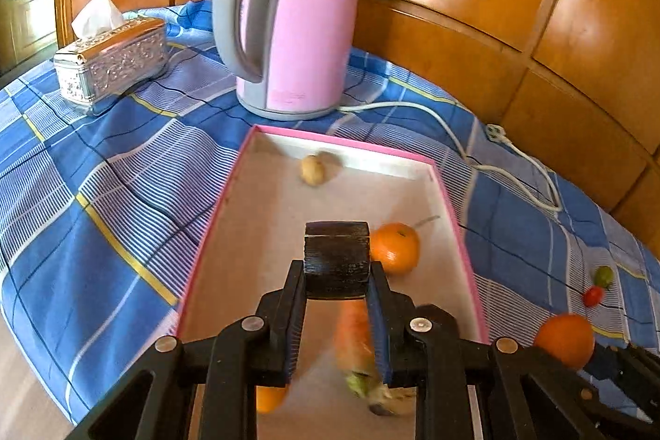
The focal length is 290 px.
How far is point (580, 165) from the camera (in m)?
0.40
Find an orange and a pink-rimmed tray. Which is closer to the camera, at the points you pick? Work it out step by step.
Orange: pixel (395, 247), depth ≈ 19.3 cm
Pink-rimmed tray: pixel (449, 211), depth ≈ 23.3 cm
Compare the depths: 19.3 < 23.3
Closer to the camera: orange
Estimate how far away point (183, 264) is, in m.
0.17
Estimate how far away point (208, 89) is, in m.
0.35
